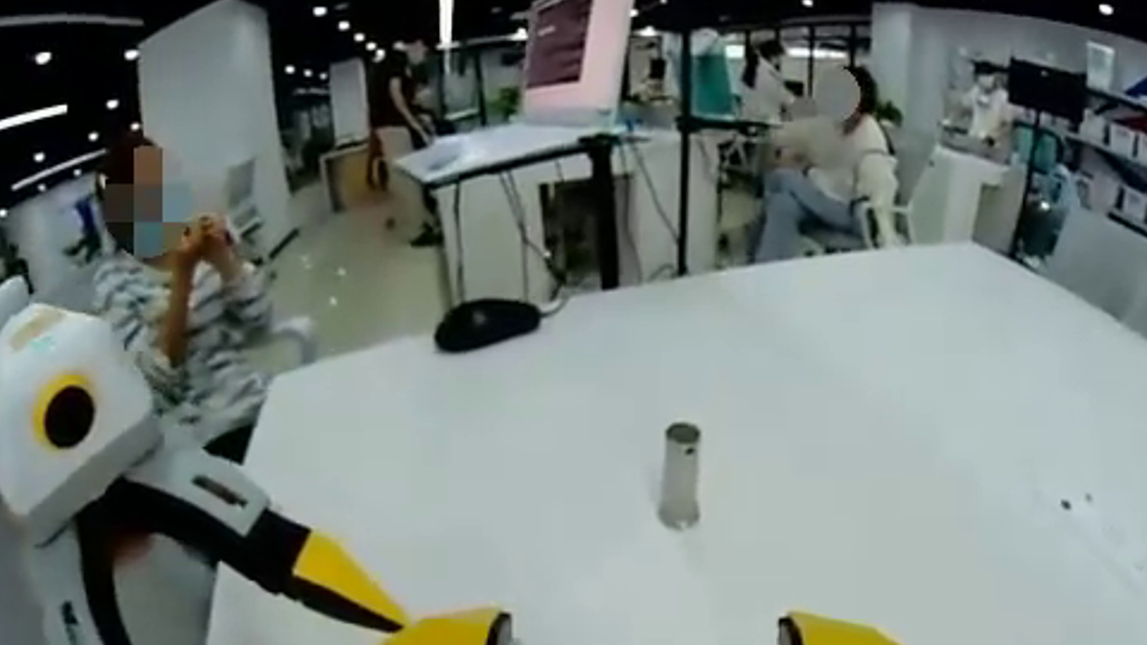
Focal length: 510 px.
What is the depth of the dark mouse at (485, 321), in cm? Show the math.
Actual size: about 10.3 cm
Opposite edges: (436, 334), (536, 309)
Apparent size = sqrt((536 - 436)^2 + (334 - 309)^2) = 103 px
Depth = focal length * actual size / apparent size = 510 * 10.3 / 103 = 51.0 cm
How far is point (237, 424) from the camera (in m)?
0.655
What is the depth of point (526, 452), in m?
0.354
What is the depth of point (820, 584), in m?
0.253
